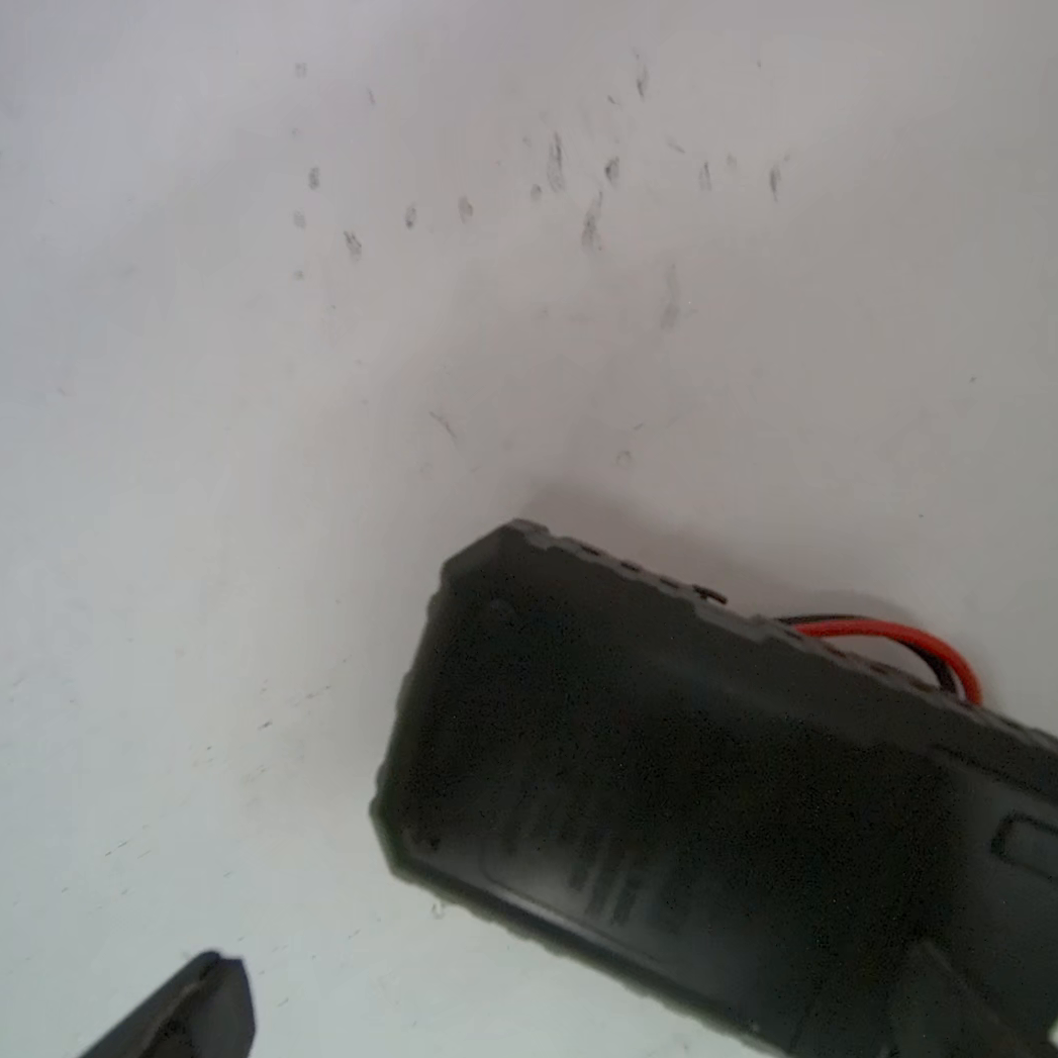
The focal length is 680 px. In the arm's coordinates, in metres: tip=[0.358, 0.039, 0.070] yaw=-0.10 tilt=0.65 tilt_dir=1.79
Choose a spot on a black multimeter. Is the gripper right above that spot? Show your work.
Black multimeter: pixel (694, 796)
Where the gripper would land: (605, 927)
Error right in the picture ≈ 0.016 m
Error up in the picture ≈ 0.022 m
Picture right, in the arm's axes = (cos(yaw), sin(yaw)) = (cos(-0.10), sin(-0.10)) = (0.995, -0.100)
Picture up, in the arm's axes = (-sin(yaw), cos(yaw)) = (0.100, 0.995)
Move = error right × picture right + error up × picture up = 0.016 × (0.995, -0.100) + 0.022 × (0.100, 0.995) = (0.018, 0.020) m
Target = tip + move = (0.358, 0.039) + (0.018, 0.020) = (0.376, 0.059) m
Length of the move = √(0.018² + 0.020²) = 0.027 m
Lined up (within 0.02 m)? 0.027 ≥ 0.02, so no
